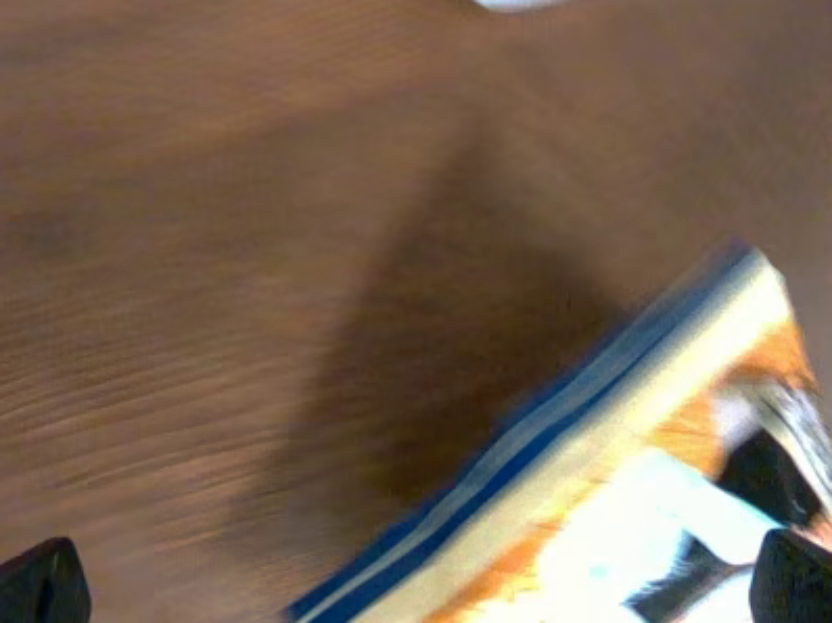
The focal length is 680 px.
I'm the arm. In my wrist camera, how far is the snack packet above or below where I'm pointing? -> down by 1.4 in
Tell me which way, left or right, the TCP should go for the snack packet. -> right
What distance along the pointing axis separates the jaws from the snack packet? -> 1.1 in
